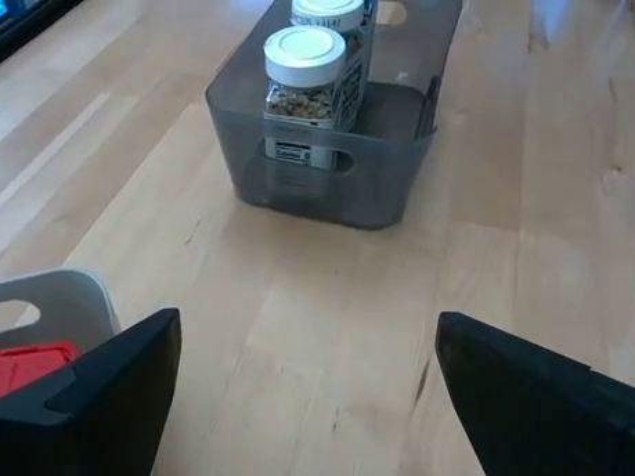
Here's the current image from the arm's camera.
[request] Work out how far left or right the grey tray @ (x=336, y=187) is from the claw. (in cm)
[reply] 4 cm to the right
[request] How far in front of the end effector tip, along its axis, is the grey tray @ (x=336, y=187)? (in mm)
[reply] 179 mm
